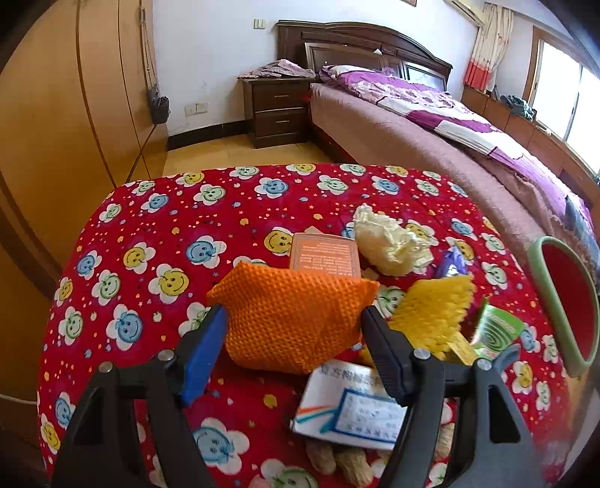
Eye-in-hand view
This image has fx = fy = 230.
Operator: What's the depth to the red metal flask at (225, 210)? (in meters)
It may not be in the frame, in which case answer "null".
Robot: null
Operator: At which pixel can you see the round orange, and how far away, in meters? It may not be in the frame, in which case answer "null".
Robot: null
Operator: So how far away from us is point (413, 163) in this picture? (in meters)
Robot: 0.773
Operator: Point to a red smiley-print cloth, then give the depth in meters. It may not be in the frame, in which case answer "null".
Robot: (157, 233), 0.209 meters
